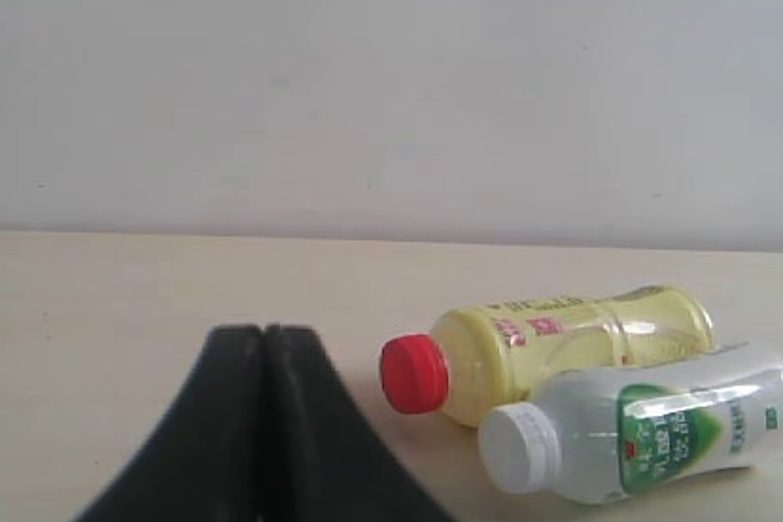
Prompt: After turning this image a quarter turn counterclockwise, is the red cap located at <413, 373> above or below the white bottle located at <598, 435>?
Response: below

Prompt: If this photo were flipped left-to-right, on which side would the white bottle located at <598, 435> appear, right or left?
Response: left

